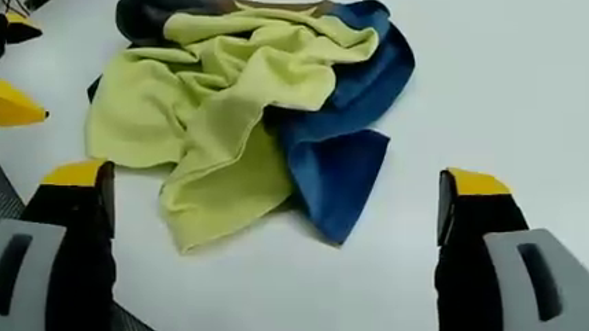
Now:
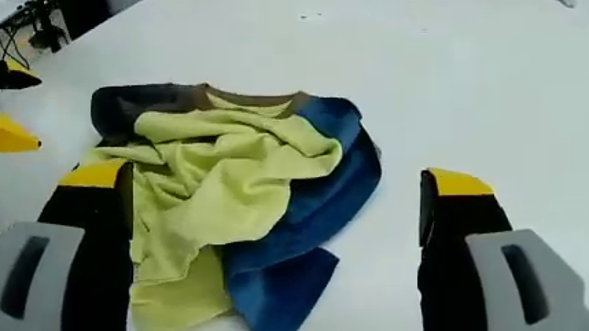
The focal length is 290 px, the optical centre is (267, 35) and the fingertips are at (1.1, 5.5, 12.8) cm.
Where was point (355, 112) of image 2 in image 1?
[384, 10]
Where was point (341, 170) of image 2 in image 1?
[378, 58]
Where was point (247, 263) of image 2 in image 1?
[306, 133]
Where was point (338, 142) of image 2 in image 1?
[374, 30]
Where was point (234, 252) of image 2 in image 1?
[291, 122]
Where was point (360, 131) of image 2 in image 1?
[390, 27]
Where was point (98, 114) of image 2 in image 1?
[124, 22]
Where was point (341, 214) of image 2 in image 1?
[383, 99]
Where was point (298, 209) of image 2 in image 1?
[342, 92]
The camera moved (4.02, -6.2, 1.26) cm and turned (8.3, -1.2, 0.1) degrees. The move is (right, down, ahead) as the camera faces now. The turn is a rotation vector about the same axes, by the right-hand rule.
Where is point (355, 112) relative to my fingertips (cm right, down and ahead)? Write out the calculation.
Same point in image 1: (384, 10)
Lens distortion: too large to triangulate
Depth ≈ 27.2 cm
Right of the camera ≈ 8.8 cm
Down from the camera ≈ 7.6 cm
From the fingertips = (right, down, depth) - fingertips = (8.8, 7.6, 27.2) - (1.1, 5.5, 12.8) = (7.7, 2.1, 14.4) cm
Would the fingertips close on that exact spot? no
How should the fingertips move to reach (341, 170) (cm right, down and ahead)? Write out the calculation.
Same point in image 1: (378, 58)
Lens distortion: too large to triangulate
Depth ≈ 22.9 cm
Right of the camera ≈ 6.5 cm
Down from the camera ≈ 11.9 cm
From the fingertips = (right, down, depth) - fingertips = (6.5, 11.9, 22.9) - (1.1, 5.5, 12.8) = (5.4, 6.4, 10.1) cm
Would the fingertips close on that exact spot? no
